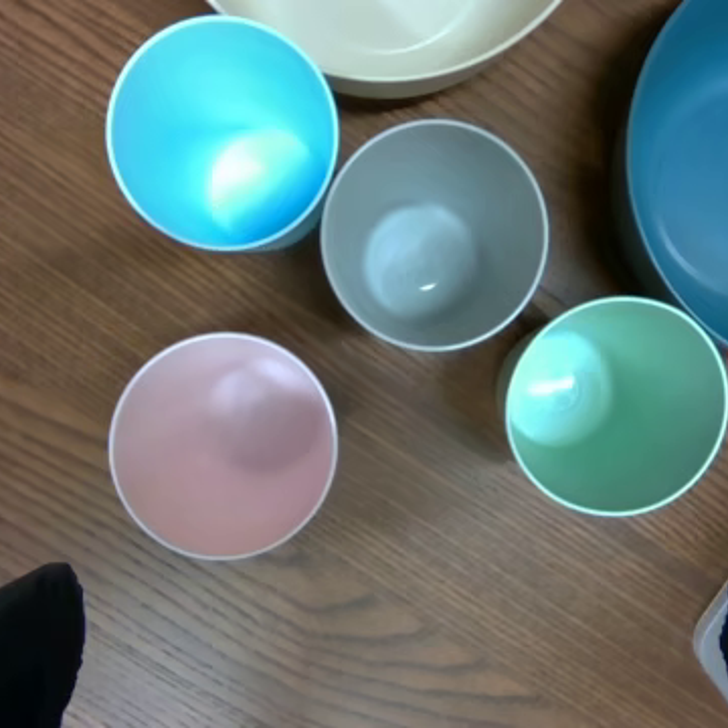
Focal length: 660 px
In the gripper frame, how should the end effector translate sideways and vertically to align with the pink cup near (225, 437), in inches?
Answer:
3.3 inches left, 3.4 inches down
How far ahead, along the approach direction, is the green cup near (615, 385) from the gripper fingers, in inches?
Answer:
roughly 7.8 inches
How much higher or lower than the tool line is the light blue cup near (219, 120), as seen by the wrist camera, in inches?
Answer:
1.7 inches up
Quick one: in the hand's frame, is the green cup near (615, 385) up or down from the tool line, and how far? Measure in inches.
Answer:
2.7 inches down
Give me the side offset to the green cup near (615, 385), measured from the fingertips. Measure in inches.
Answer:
3.7 inches right
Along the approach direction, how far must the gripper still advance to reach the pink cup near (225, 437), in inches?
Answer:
roughly 7.1 inches
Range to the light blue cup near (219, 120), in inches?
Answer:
roughly 10.9 inches
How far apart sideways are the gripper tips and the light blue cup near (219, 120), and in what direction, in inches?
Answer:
3.2 inches left
